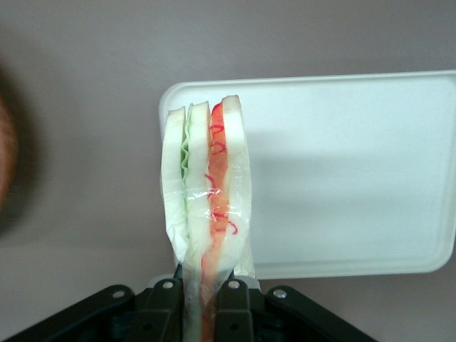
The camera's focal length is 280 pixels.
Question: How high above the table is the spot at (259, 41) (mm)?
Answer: 0

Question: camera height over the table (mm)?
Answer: 351

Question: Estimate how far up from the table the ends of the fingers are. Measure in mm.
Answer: 205

